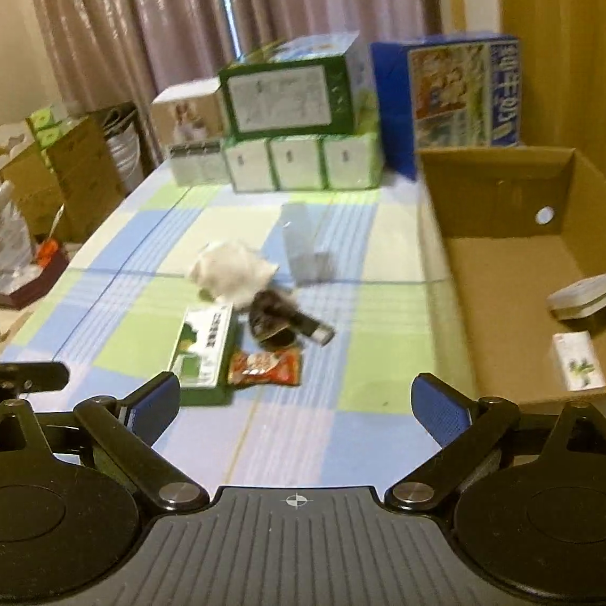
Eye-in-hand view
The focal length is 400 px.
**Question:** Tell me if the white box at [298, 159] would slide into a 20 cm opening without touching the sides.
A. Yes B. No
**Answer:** A

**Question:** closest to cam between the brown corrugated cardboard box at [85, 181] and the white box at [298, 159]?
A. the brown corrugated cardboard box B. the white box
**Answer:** B

